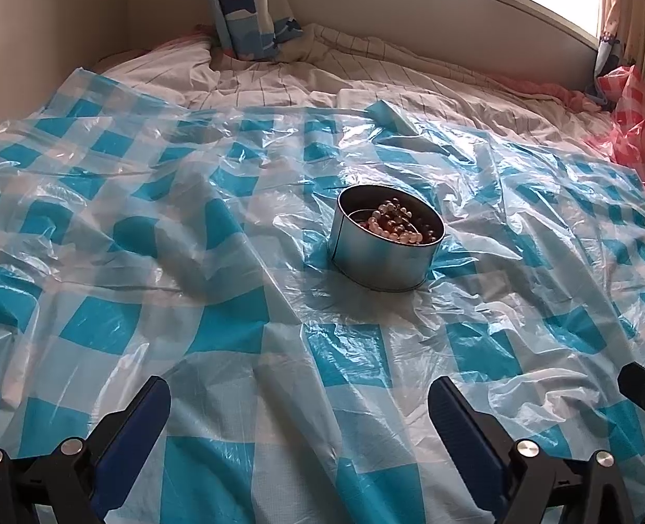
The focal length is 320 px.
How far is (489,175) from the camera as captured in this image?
1.373ft

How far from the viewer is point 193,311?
0.229m

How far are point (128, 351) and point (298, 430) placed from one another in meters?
0.136

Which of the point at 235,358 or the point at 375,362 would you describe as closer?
the point at 235,358

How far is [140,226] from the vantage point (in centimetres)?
27.7

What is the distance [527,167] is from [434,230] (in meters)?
0.376

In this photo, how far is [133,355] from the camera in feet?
0.632

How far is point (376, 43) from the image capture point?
0.886 metres

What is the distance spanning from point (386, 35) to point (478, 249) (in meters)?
0.975

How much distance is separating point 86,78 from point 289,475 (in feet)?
2.274

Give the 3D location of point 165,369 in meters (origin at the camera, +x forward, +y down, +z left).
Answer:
(0.188, 0.071, 0.105)

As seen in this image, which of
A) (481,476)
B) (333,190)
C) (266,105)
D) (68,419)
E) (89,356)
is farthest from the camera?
(266,105)

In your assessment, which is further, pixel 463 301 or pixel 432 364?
pixel 463 301

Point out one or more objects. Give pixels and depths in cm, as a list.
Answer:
- round metal tin (381,258): 24.7 cm

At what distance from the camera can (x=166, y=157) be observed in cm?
42.5

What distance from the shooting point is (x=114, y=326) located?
0.679ft

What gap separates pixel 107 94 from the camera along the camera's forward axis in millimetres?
442

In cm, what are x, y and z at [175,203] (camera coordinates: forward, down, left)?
(31.0, -6.4, 15.2)
